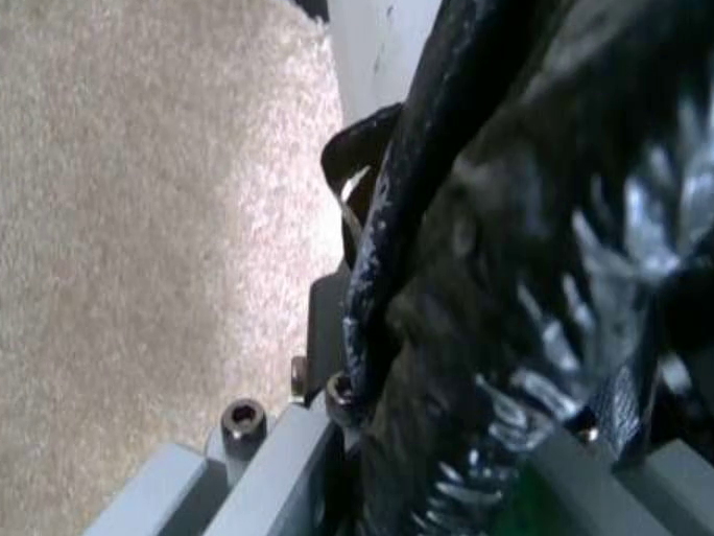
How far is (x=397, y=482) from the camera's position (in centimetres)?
7.2

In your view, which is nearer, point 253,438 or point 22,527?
point 253,438

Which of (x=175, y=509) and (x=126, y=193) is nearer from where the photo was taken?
(x=175, y=509)

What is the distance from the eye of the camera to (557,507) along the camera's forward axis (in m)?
0.078

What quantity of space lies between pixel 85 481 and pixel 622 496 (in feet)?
1.183

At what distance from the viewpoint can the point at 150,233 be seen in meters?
0.398

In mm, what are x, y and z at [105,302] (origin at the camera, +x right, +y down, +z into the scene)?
(-187, 19, 368)

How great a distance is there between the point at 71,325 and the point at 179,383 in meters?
0.087

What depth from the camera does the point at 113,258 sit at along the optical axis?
14.79 inches

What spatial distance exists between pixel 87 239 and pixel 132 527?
1.114 ft

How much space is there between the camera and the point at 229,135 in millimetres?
461

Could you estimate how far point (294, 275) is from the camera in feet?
1.608

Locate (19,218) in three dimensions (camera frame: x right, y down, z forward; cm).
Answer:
(-23.3, -2.5, 33.5)

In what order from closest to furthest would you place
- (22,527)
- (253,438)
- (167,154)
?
(253,438) < (22,527) < (167,154)

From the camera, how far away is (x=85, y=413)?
0.348 metres

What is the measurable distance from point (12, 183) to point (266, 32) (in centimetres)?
26.3

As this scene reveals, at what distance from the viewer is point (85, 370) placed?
35.2 centimetres
